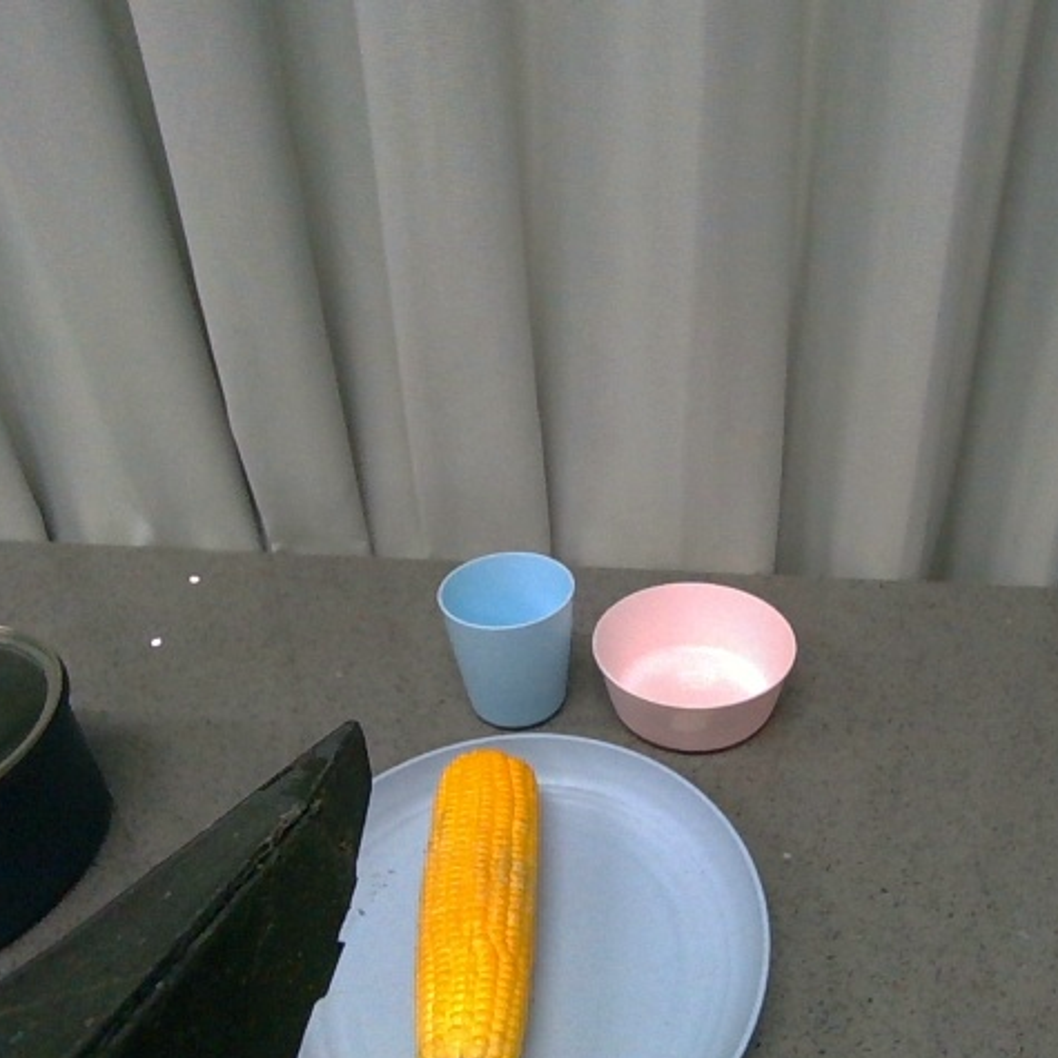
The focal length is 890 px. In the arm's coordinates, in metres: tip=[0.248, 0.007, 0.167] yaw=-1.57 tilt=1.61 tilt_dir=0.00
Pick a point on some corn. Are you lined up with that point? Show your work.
Corn: pixel (479, 867)
Where the gripper would land if lowered vertically: below the image
Error right in the image ≈ -0.085 m
Error up in the image ≈ 0.195 m
Image right, in the arm's axes = (cos(yaw), sin(yaw)) = (cos(-1.57), sin(-1.57)) = (0.001, -1.000)
Image up, in the arm's axes = (-sin(yaw), cos(yaw)) = (1.000, 0.001)
Move = error right * image right + error up * image up = -0.085 * (0.001, -1.000) + 0.195 * (1.000, 0.001) = (0.195, 0.085) m
Goal = tip + move = (0.248, 0.007) + (0.195, 0.085) = (0.443, 0.092) m
Distance to move = sqrt(0.195^2 + 0.085^2) = 0.213 m
Lined up (within 0.02 m)? 0.213 >= 0.02, so no
